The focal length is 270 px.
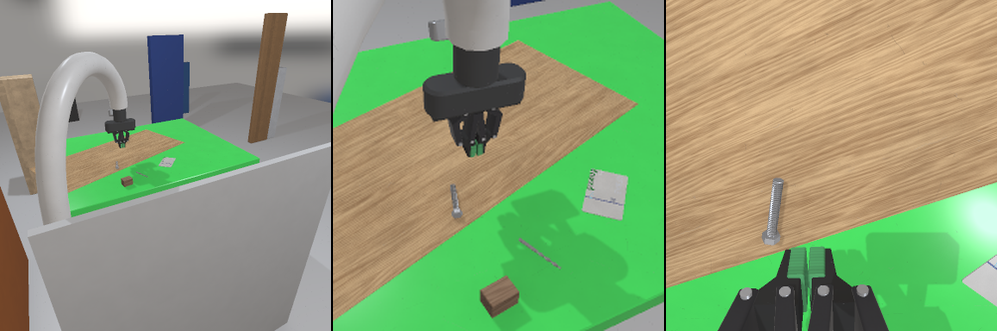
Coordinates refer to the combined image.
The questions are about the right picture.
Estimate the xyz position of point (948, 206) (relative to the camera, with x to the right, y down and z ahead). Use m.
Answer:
(0.088, 0.031, 0.206)

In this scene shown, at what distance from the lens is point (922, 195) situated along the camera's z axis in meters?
0.202

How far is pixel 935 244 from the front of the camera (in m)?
0.220

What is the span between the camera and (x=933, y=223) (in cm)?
21.2

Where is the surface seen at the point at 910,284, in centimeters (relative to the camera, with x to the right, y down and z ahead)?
(6.9, 10.6, 23.8)

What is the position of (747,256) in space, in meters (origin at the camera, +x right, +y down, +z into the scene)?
(-0.071, 0.077, 0.226)

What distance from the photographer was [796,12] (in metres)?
0.156

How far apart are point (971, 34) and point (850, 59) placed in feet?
0.232

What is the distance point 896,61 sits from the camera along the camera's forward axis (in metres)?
0.167

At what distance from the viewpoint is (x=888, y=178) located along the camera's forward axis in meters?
0.197

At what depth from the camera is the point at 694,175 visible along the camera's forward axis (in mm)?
196

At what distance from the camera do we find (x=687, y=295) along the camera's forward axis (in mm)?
246

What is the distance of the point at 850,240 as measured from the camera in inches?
8.63
